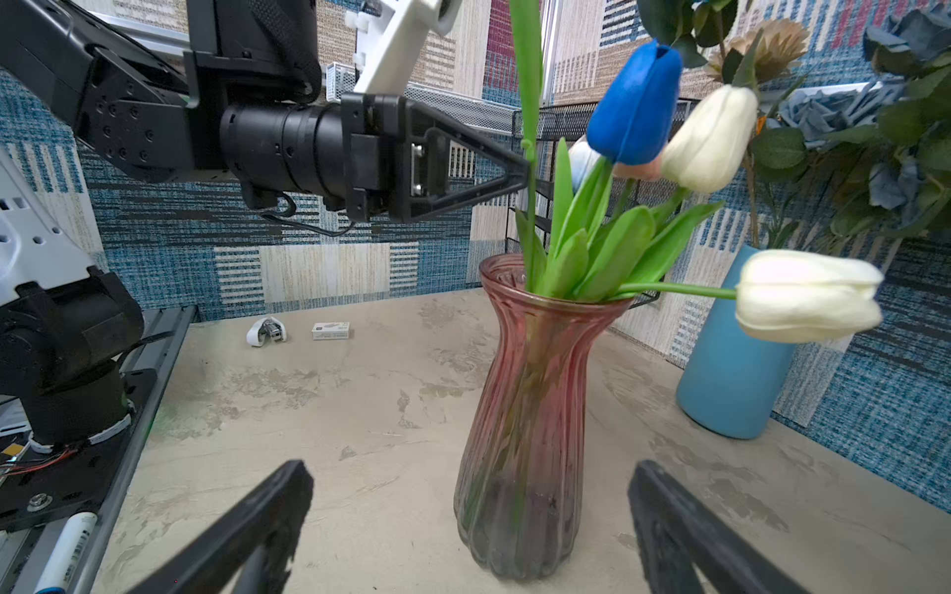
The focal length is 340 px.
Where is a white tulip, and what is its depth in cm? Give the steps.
Position in the image: (804, 295)
Edge pixels: (808, 341), (810, 253)
Size in pixels = sqrt((810 - 808)**2 + (341 - 253)**2) = 88 px
Physical size ~ 3.3 cm
Depth = focal length * physical size / size in pixels = 340 * 3.3 / 88 = 12.8 cm
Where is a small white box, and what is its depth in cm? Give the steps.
Position in the image: (328, 330)
Edge pixels: (312, 331), (348, 330)
Size in pixels = sqrt((348 - 312)**2 + (331 - 330)**2) = 36 px
Physical size ~ 5.8 cm
Depth = focal length * physical size / size in pixels = 340 * 5.8 / 36 = 54.8 cm
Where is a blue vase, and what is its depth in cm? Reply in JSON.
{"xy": [734, 374], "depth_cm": 39.5}
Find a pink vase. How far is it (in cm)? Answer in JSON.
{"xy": [516, 506], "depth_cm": 23.6}
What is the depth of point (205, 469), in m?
0.32
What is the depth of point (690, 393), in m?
0.44
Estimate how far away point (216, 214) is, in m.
0.60
